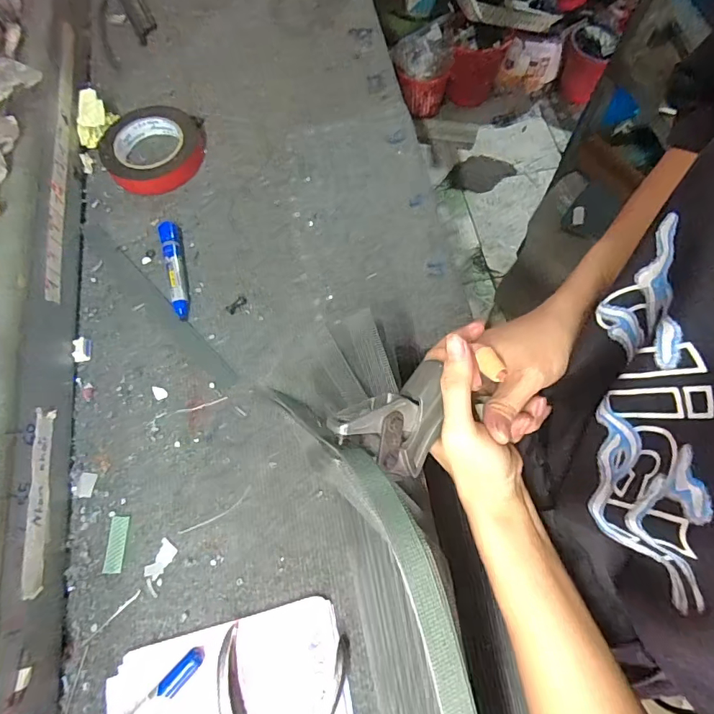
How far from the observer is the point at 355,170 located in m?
0.569

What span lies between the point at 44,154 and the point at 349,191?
344 millimetres

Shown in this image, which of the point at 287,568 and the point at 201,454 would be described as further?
the point at 201,454

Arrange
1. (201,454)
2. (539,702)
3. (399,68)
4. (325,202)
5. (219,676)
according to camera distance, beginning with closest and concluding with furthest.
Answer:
1. (539,702)
2. (219,676)
3. (201,454)
4. (325,202)
5. (399,68)

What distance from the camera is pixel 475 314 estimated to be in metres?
1.636

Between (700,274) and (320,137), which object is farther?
(320,137)

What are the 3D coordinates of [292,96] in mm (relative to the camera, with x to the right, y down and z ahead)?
(-87, -353, 617)

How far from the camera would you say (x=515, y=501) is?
0.945ft

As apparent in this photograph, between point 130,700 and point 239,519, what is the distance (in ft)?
0.502

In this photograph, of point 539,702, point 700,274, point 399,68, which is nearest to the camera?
point 700,274

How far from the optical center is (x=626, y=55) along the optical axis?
85.7 cm

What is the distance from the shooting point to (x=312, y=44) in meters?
0.660

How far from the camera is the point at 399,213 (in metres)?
0.538

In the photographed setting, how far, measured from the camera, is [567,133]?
76.33 inches

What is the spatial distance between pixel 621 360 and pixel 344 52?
60.6 cm

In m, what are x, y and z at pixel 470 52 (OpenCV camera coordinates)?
(0.454, -1.218, 1.823)

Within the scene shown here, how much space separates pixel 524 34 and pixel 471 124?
37.5cm

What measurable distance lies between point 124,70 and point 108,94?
4.6cm

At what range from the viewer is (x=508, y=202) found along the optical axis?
1830 mm

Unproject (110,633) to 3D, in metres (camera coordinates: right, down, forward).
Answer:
(-0.207, 0.232, 0.382)

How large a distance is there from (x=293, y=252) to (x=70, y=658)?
0.431 metres

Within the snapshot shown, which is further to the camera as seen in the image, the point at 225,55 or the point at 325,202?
the point at 225,55

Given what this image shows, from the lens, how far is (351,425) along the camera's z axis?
24.4 centimetres
